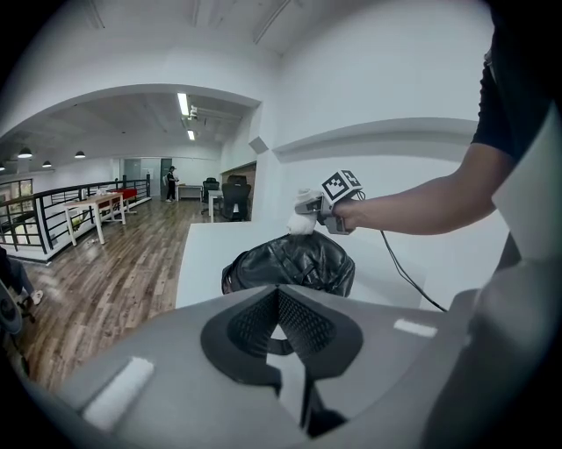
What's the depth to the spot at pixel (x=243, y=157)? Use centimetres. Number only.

275.0

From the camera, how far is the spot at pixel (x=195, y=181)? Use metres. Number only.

5.026

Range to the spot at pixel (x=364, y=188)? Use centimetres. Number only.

78.7

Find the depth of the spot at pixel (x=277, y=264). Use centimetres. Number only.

38.6

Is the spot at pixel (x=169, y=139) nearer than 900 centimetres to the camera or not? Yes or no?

yes

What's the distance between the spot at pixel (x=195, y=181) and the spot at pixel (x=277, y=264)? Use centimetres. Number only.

606.8

